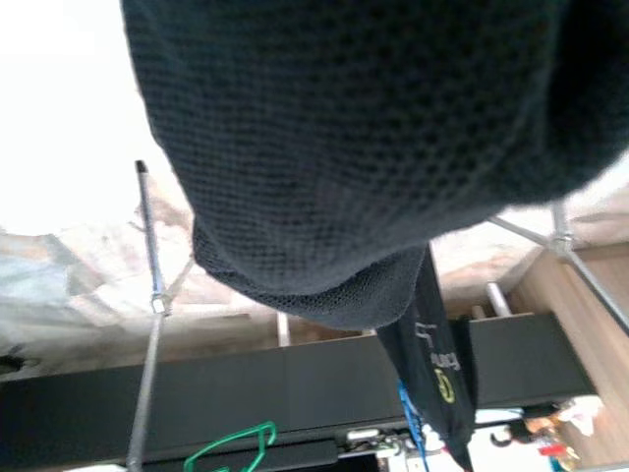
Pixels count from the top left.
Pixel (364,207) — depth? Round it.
8 cm
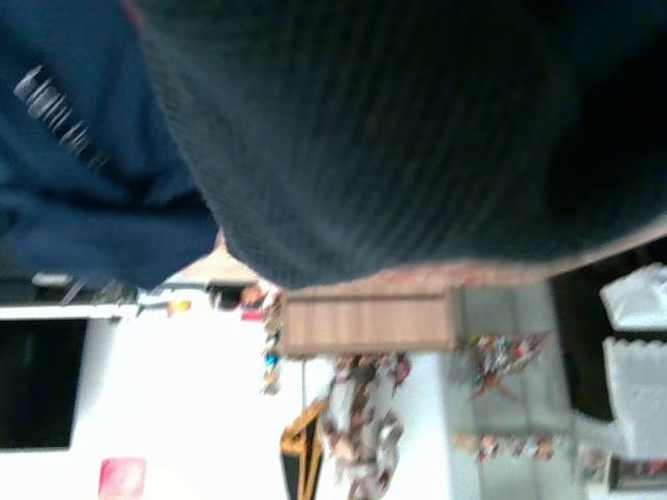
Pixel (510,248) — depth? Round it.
6 cm
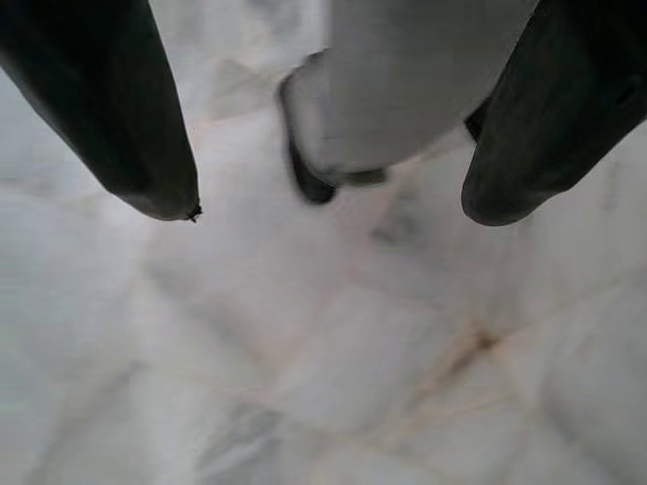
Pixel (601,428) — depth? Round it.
81 cm
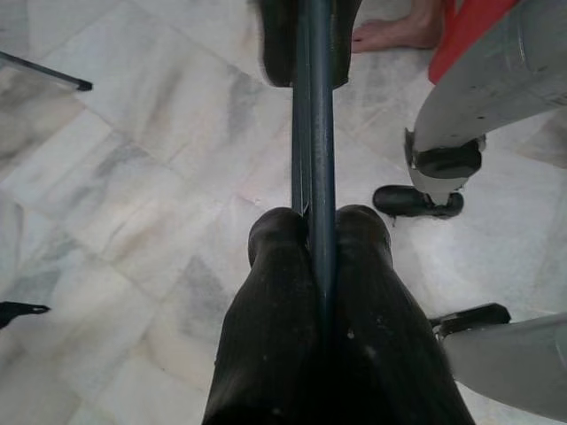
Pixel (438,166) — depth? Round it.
44 cm
